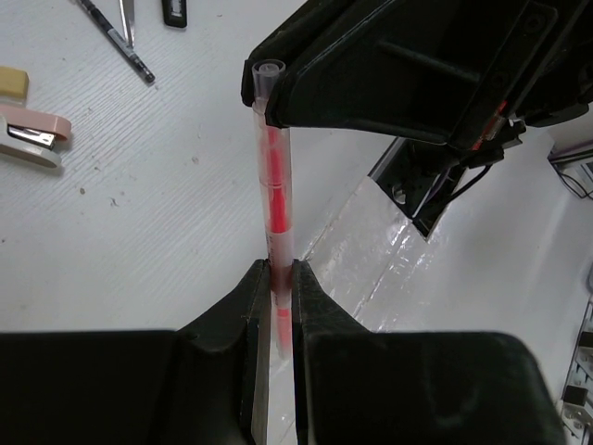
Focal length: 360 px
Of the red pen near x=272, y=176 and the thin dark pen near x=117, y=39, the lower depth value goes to the red pen.
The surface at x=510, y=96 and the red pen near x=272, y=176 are 9.5 cm apart.
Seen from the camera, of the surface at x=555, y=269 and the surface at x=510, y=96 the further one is the surface at x=555, y=269.
